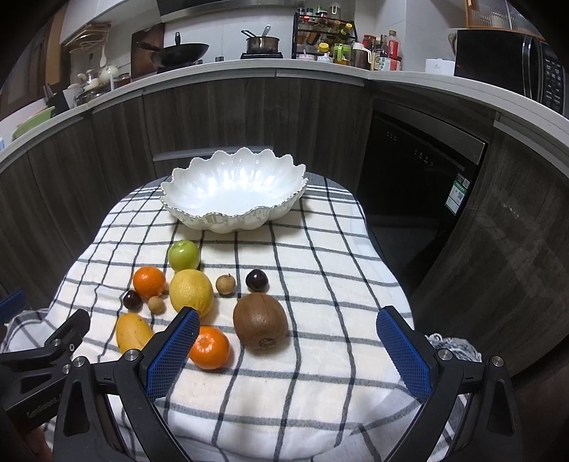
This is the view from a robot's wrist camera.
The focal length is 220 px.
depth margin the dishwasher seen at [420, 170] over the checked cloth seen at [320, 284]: 195 mm
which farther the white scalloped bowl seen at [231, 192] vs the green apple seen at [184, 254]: the white scalloped bowl
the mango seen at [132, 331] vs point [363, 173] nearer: the mango seen at [132, 331]
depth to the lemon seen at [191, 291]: 217 mm
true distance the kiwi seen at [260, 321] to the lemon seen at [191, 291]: 83 mm
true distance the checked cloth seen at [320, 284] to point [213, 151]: 832 mm
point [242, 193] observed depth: 456 mm
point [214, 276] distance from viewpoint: 299 mm
